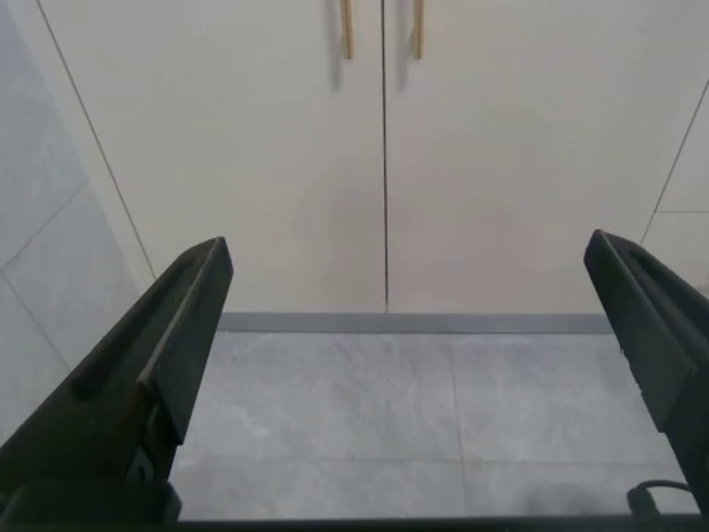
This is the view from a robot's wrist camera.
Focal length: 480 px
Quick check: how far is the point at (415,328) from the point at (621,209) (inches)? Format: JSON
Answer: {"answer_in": 17.6}
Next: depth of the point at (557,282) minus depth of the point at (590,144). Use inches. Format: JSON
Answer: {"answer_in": 7.0}
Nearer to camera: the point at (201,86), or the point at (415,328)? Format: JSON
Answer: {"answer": "point at (201,86)"}
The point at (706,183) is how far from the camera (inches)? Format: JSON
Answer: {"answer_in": 27.3}
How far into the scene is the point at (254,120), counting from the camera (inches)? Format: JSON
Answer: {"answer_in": 25.8}
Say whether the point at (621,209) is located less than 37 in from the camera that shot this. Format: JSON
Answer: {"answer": true}
